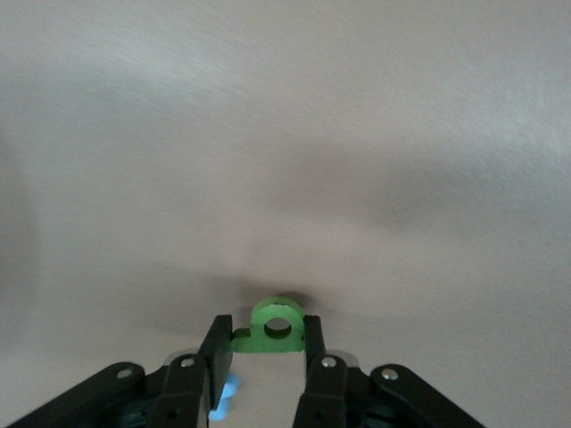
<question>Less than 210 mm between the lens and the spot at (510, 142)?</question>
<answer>Yes</answer>
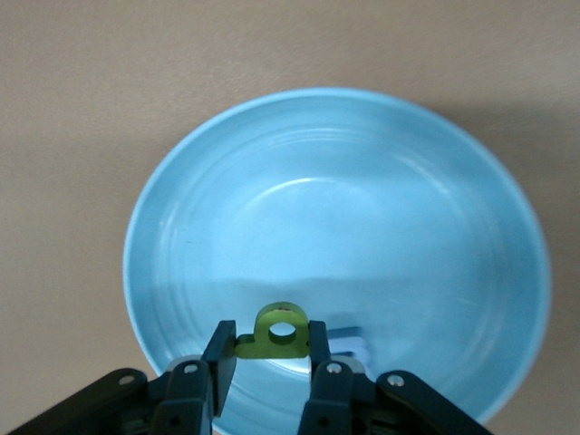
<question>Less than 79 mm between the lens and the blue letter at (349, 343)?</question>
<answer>No</answer>
